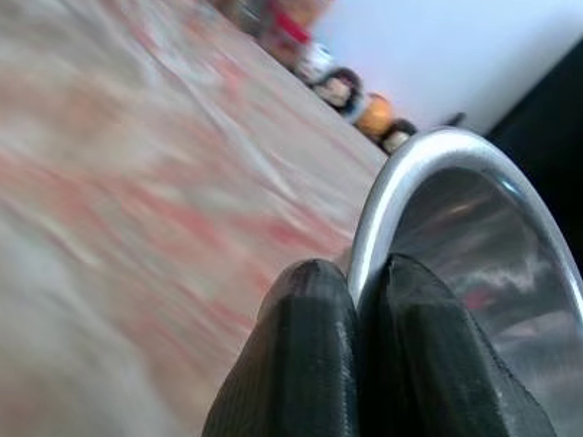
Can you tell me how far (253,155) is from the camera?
0.48m

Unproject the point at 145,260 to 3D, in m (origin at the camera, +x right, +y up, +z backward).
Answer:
(-0.070, -0.020, -0.283)

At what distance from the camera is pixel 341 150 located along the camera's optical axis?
2.212 ft

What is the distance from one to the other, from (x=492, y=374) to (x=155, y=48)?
1.648 ft

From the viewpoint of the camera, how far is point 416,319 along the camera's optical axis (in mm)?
71

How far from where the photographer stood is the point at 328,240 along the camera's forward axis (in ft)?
1.49

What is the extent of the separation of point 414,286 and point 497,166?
0.236 feet

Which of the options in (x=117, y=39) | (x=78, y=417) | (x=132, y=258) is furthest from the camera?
(x=117, y=39)

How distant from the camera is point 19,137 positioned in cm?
29.0

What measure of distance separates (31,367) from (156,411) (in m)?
0.05

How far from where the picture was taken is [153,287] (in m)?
0.27

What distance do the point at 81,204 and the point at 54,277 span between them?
0.06 m

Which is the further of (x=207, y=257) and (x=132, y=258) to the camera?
(x=207, y=257)

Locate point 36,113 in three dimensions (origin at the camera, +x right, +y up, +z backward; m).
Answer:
(-0.135, 0.056, -0.317)

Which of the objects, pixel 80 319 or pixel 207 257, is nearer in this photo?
pixel 80 319

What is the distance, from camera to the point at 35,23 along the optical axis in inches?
15.62

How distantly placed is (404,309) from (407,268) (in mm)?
15

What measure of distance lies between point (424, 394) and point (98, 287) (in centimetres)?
20.9

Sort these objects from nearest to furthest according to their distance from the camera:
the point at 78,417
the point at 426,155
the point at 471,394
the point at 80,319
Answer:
the point at 471,394 → the point at 426,155 → the point at 78,417 → the point at 80,319

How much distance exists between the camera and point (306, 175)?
0.53 m

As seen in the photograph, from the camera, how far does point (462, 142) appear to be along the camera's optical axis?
129 mm

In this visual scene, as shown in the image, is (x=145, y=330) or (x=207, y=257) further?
(x=207, y=257)

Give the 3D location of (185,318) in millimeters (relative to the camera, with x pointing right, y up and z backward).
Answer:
(-48, -46, -270)
